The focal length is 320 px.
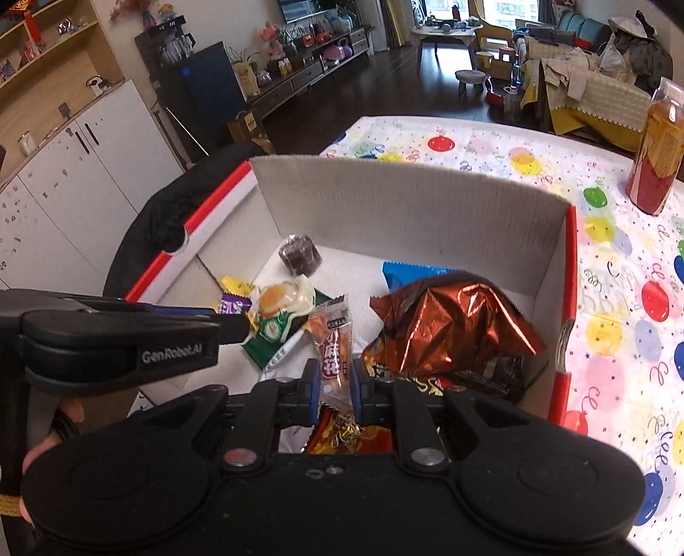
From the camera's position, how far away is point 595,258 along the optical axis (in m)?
0.246

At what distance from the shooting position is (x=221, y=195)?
0.258 meters

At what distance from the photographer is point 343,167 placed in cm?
24.1

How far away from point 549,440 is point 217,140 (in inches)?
90.98

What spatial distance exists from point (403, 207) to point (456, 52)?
13.210 feet

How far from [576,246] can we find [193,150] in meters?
2.379

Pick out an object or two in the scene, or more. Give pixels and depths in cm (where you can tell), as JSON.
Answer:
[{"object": "juice bottle", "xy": [656, 149]}, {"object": "balloon-print bench", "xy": [619, 273]}, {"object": "copper foil bag", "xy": [452, 329], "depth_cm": 16.3}, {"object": "orange snack packet", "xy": [336, 347], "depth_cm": 13.5}]

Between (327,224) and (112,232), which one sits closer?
(327,224)

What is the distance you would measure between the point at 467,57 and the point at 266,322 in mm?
3887

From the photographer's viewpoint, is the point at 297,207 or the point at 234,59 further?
the point at 234,59

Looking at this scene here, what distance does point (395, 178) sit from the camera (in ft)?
0.742

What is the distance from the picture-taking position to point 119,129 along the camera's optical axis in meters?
1.256

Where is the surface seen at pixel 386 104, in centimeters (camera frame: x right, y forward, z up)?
(40.7, 221.7, 149.1)

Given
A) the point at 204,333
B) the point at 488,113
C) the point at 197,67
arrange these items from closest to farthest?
the point at 204,333, the point at 197,67, the point at 488,113

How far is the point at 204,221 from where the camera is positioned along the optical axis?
24.8 cm

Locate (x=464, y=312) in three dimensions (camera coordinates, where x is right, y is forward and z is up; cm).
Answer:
(6.8, 15.9, -1.1)

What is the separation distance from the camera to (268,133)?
7.493 feet

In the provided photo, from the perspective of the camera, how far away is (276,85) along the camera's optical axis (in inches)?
85.56
